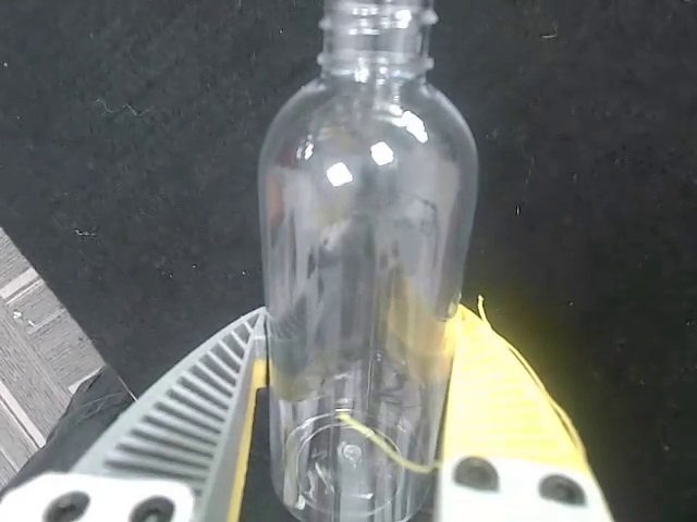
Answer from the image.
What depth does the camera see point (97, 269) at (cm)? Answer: Roughly 22.0 cm from the viewpoint.
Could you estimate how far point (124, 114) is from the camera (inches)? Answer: Somewhere near 8.1 in.
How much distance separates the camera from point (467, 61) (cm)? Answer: Looks like 18.9 cm.
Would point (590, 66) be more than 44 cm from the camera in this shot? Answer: no
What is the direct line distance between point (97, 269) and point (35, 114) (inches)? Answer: Roughly 2.7 in.
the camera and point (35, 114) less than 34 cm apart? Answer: yes
